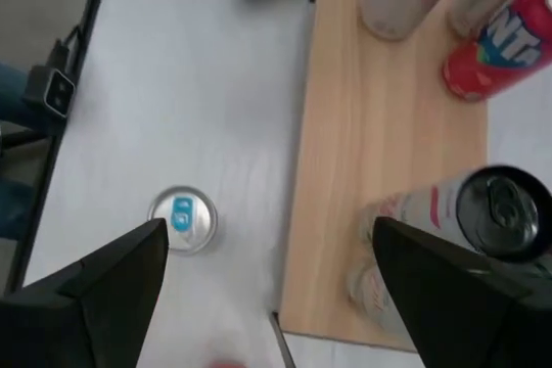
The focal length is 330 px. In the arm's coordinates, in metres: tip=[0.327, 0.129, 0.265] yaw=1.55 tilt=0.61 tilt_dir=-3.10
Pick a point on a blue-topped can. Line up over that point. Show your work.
Blue-topped can: pixel (182, 217)
Spot straight below the gripper: (260, 260)
Offset right in the picture ≈ -0.059 m
Offset up in the picture ≈ 0.028 m
Picture right, in the arm's axes = (cos(yaw), sin(yaw)) = (cos(1.55), sin(1.55)) = (0.021, 1.000)
Picture up, in the arm's axes = (-sin(yaw), cos(yaw)) = (-1.000, 0.021)
Move = offset right × picture right + offset up × picture up = -0.059 × (0.021, 1.000) + 0.028 × (-1.000, 0.021) = (-0.029, -0.058) m
Goal = tip + move = (0.327, 0.129) + (-0.029, -0.058) = (0.298, 0.071) m
Distance to move = √((-0.029)² + (-0.058)²) = 0.065 m
Lined up to begin with (within 0.02 m)? 0.065 ≥ 0.02, so no
